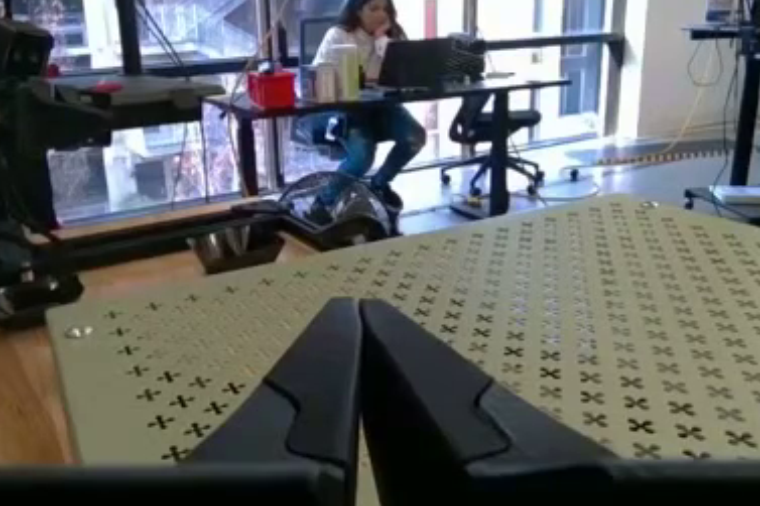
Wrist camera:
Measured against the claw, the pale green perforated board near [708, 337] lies right.
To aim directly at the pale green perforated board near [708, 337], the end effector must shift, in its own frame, down.
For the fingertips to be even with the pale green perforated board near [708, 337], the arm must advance 8.8 cm.
